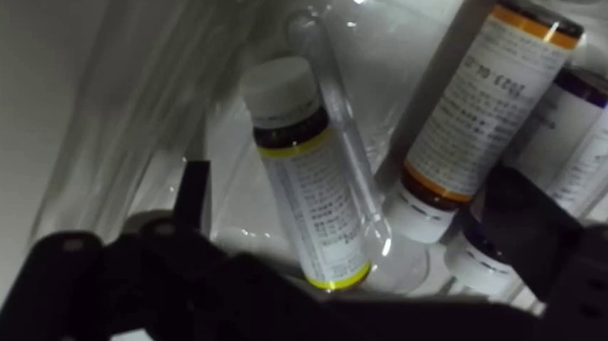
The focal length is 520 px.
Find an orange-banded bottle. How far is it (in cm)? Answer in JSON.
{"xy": [526, 41], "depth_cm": 14.6}
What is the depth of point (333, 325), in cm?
7.8
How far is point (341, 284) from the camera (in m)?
0.18
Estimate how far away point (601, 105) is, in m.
0.15
